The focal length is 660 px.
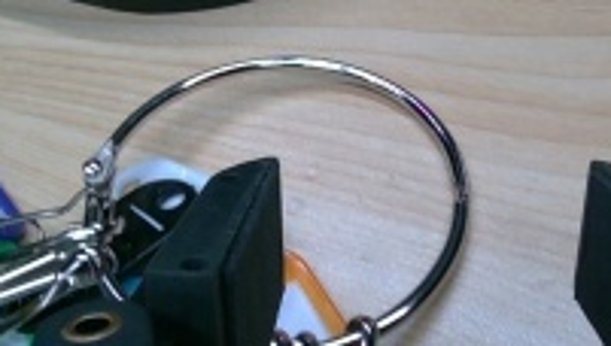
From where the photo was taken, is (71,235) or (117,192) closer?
(71,235)

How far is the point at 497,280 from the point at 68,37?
15.5cm

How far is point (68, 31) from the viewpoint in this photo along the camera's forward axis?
0.22 metres

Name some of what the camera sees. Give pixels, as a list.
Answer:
- big steel ring [345, 128]

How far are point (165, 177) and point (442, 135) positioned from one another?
0.07 metres

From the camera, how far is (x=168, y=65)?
20.0 centimetres

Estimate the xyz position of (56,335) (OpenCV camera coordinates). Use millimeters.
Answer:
(-25, 17, 70)

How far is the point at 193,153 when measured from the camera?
6.86 inches

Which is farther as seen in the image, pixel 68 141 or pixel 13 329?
pixel 68 141

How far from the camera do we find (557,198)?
0.14 meters

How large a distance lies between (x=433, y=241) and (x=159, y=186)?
65mm

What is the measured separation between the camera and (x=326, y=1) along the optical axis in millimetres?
204

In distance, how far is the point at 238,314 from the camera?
3.07 inches

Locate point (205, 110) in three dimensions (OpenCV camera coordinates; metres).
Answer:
(-0.027, -0.017, 0.184)

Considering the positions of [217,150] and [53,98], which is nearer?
[217,150]

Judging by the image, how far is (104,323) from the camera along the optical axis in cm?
7.3

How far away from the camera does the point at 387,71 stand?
180 mm

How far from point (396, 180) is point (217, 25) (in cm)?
8.5
